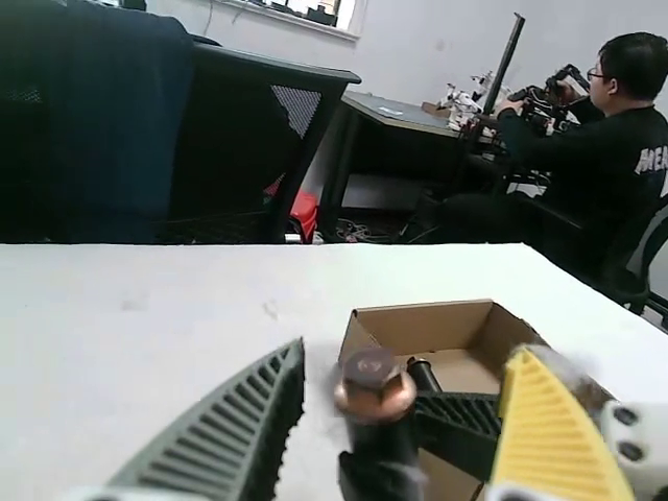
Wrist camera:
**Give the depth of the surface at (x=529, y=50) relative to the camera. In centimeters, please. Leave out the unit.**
244

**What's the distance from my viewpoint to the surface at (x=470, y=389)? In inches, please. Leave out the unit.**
15

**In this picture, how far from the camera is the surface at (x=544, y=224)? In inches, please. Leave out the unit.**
62

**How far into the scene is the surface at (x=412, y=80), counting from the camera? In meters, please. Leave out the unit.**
2.26

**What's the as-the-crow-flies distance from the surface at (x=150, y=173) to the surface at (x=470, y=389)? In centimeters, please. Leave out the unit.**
37

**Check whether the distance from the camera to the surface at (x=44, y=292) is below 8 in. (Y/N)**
N

